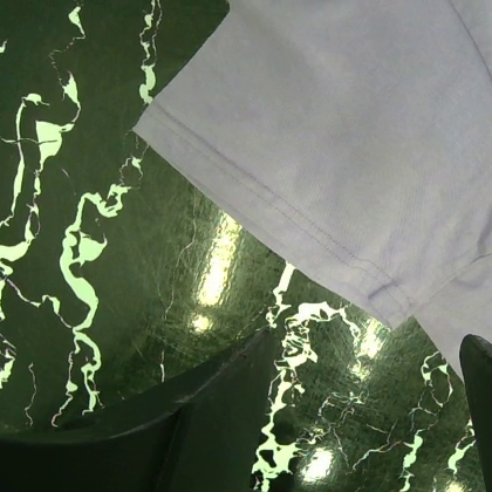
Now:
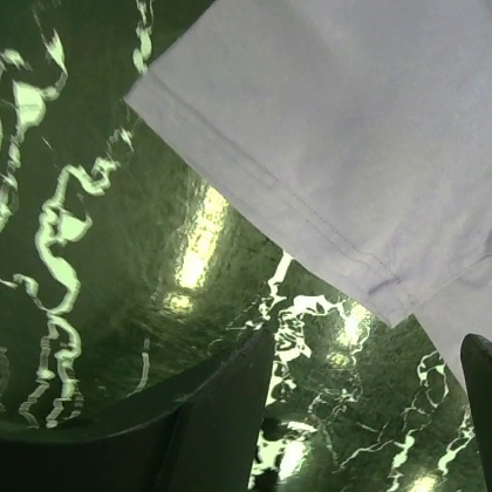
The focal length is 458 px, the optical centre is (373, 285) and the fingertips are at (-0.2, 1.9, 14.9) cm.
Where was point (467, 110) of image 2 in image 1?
[448, 120]
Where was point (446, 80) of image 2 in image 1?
[425, 93]
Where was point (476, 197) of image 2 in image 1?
[463, 201]
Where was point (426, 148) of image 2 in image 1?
[412, 157]
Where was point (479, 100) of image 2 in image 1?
[458, 109]
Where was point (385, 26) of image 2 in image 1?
[365, 47]
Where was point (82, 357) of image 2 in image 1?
[103, 370]
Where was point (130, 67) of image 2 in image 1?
[137, 99]
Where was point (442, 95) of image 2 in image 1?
[422, 107]
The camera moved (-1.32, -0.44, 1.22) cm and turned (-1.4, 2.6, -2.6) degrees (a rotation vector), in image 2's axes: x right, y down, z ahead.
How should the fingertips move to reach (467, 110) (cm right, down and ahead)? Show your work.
Match in image 1: (448, 120)
Lens distortion: small
With the camera's turn undone = (448, 120) rotated by (1.4, -2.6, 2.6) degrees = (435, 112)
Disparity in x = 435 − 467 = -32 px
Pixels from centre = 435 − 373 = 62 px
Depth = (focal length × move right − pixels from centre × move ahead) / disparity = (458 × (-1.32) − 62 × 1.22) / (-32) = (-604.56 − 75.64) / (-32) = -680.2 / (-32) = 21.3 cm
Right of the camera = (x − centre x) × depth / focal length = (467 − 373) × 21.3 / 458 = 4.4 cm
Down from the camera = (y − centre y) × depth / focal length = (110 − 285) × 21.3 / 458 = -8.1 cm
Offset = (right, down, depth) − fingertips = (4.4, -8.1, 21.3) − (-0.2, 1.9, 14.9) = (4.6, -10.0, 6.4) cm
Between the fingers? no
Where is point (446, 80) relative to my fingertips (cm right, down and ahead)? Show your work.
Match in image 1: (425, 93)
Lens distortion: small
With the camera's turn undone = (425, 93) rotated by (1.4, -2.6, 2.6) degrees = (413, 83)
Disparity in x = 413 − 446 = -33 px
Pixels from centre = 413 − 373 = 40 px
Depth = (focal length × move right − pixels from centre × move ahead) / disparity = (458 × (-1.32) − 40 × 1.22) / (-33) = (-604.56 − 48.8) / (-33) = -653.36 / (-33) = 19.8 cm
Right of the camera = (x − centre x) × depth / focal length = (446 − 373) × 19.8 / 458 = 3.2 cm
Down from the camera = (y − centre y) × depth / focal length = (80 − 285) × 19.8 / 458 = -8.9 cm
Offset = (right, down, depth) − fingertips = (3.2, -8.9, 19.8) − (-0.2, 1.9, 14.9) = (3.4, -10.8, 4.9) cm
Between the fingers? no
